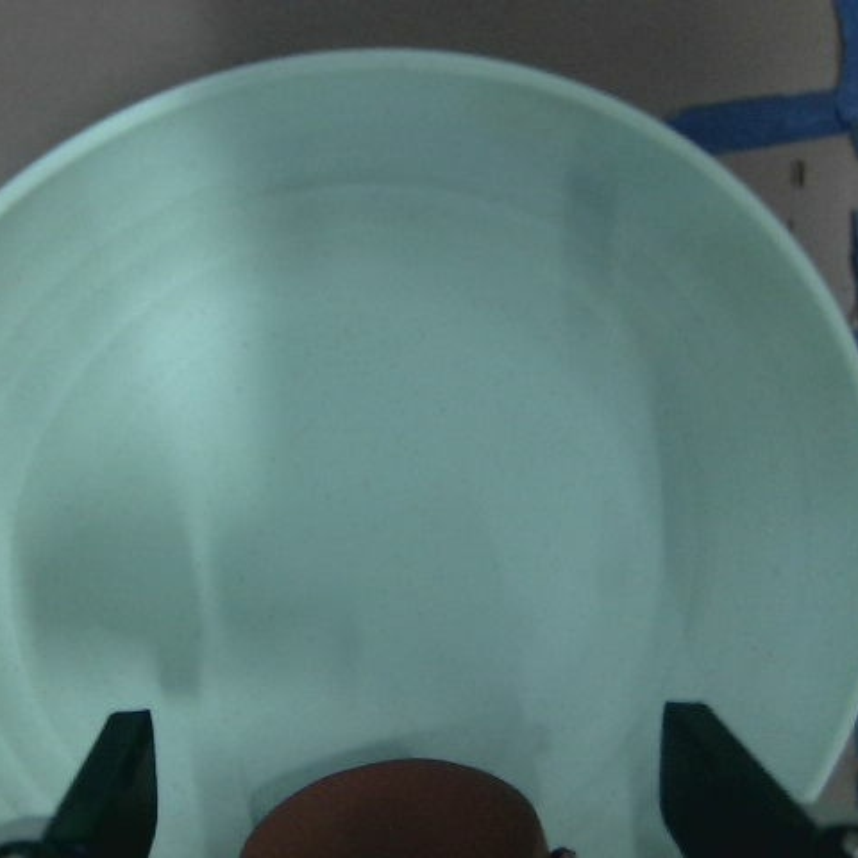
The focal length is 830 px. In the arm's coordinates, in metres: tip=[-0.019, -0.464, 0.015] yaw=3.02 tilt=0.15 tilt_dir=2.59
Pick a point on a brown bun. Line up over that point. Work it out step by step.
Brown bun: at (394, 817)
Going straight down, the gripper lands at: (382, 681)
Offset right in the picture: about 0.000 m
Offset up in the picture: about -0.021 m
Picture right, in the arm's axes = (cos(yaw), sin(yaw)) = (cos(3.02), sin(3.02)) = (-0.993, 0.121)
Picture up, in the arm's axes = (-sin(yaw), cos(yaw)) = (-0.121, -0.993)
Move = offset right * picture right + offset up * picture up = 0.000 * (-0.993, 0.121) + (-0.021) * (-0.121, -0.993) = (0.003, 0.021) m
New position = tip + move = (-0.019, -0.464) + (0.003, 0.021) = (-0.016, -0.443) m
Distance to move = sqrt(0.003^2 + 0.021^2) = 0.021 m
Already lined up (within 0.02 m)? 0.021 >= 0.02, so no
